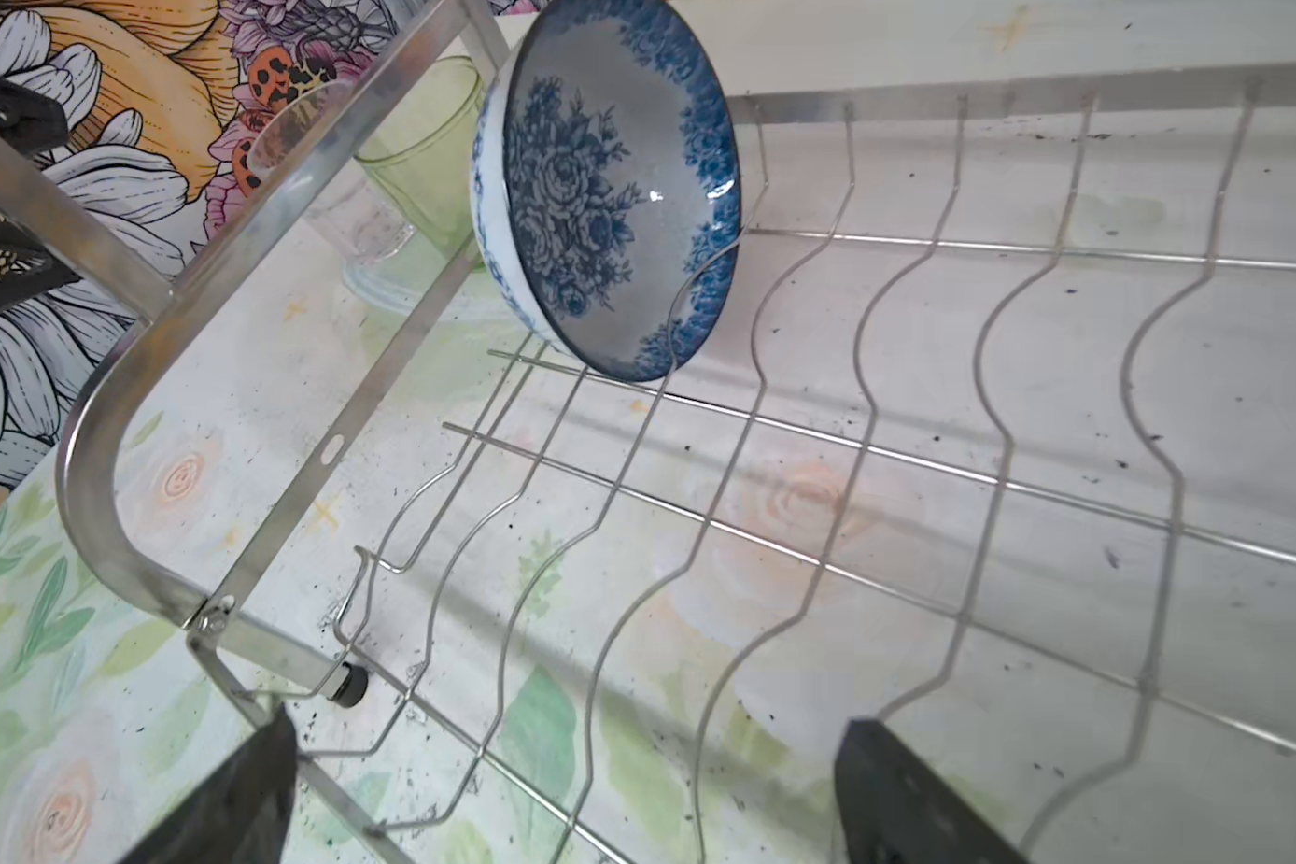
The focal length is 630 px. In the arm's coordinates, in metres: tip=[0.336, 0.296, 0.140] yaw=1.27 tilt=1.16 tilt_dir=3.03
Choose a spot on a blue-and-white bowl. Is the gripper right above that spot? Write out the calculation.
Blue-and-white bowl: pixel (605, 179)
Spot straight below the gripper: (737, 835)
Error right in the picture ≈ -0.001 m
Error up in the picture ≈ 0.204 m
Picture right, in the arm's axes = (cos(yaw), sin(yaw)) = (cos(1.27), sin(1.27)) = (0.296, 0.955)
Picture up, in the arm's axes = (-sin(yaw), cos(yaw)) = (-0.955, 0.296)
Move = error right × picture right + error up × picture up = -0.001 × (0.296, 0.955) + 0.204 × (-0.955, 0.296) = (-0.195, 0.059) m
New position = tip + move = (0.336, 0.296) + (-0.195, 0.059) = (0.141, 0.355) m
Distance to move = √((-0.195)² + 0.059²) = 0.204 m
Lined up (within 0.02 m)? 0.204 ≥ 0.02, so no
